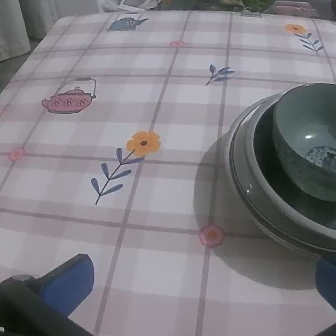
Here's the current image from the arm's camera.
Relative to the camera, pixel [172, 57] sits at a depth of 47.9 cm.
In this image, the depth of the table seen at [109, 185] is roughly 33.0 cm.
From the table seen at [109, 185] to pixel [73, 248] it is 7.3 cm.
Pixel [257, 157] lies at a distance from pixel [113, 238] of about 13.8 cm.
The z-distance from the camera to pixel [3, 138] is 39.9 cm.
